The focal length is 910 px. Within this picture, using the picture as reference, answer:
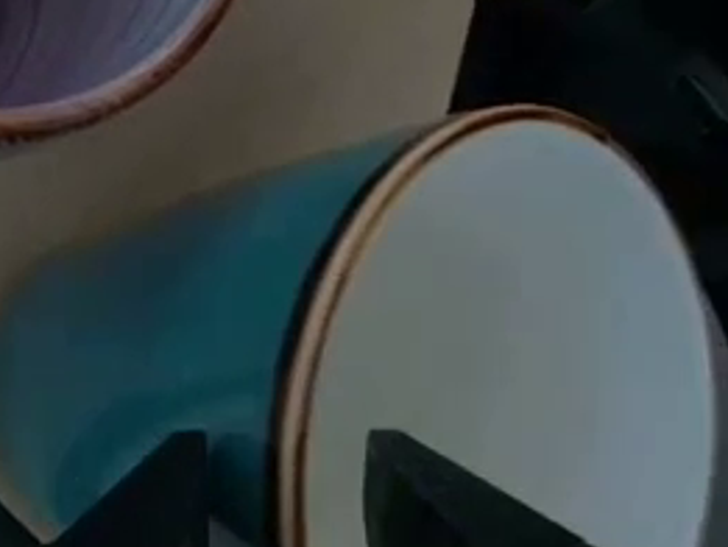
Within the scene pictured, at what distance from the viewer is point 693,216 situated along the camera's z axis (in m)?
0.223

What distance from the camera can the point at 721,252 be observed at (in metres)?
0.230

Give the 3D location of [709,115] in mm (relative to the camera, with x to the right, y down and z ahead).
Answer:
(72, -33, 208)

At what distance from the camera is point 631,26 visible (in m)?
0.194

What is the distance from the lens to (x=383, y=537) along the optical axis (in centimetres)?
9.5

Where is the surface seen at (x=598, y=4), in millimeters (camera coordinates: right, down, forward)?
(45, -52, 189)

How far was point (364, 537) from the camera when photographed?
0.116 metres

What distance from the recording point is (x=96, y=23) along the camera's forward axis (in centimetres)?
13.5

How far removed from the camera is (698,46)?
0.200 metres

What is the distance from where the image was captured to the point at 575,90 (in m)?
0.199

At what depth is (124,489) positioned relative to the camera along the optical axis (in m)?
0.082
